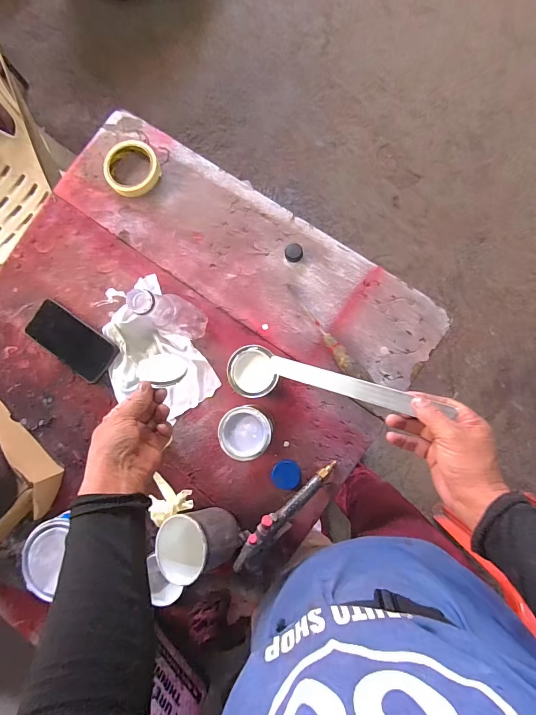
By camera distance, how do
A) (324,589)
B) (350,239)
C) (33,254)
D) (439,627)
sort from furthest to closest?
(350,239)
(33,254)
(324,589)
(439,627)

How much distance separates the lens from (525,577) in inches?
11.98

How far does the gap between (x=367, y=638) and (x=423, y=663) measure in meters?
0.035

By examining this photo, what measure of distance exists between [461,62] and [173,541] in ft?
5.855

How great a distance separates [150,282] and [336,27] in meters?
1.483

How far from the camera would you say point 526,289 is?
3.869 ft

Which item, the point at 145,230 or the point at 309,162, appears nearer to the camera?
the point at 145,230

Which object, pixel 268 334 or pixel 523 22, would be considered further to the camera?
pixel 523 22

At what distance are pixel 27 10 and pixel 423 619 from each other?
2.377 meters

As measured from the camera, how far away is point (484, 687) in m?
0.202

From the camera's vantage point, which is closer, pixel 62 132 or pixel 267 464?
pixel 267 464

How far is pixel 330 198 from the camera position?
49.47 inches

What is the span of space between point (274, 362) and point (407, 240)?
963mm

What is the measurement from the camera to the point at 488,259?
1200 millimetres

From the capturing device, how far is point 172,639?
55.4 centimetres

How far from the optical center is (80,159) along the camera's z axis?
0.663 m

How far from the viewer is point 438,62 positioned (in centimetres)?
132.0

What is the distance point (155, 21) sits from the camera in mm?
1486

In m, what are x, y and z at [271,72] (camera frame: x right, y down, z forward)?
(0.014, -1.112, 1.388)

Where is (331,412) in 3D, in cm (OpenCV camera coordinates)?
(10.1, 8.6, 56.4)

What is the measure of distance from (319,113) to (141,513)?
1.496 metres

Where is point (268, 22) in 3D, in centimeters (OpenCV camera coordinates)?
(0.1, -133.2, 141.4)

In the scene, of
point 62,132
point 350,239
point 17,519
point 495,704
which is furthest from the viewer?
point 62,132
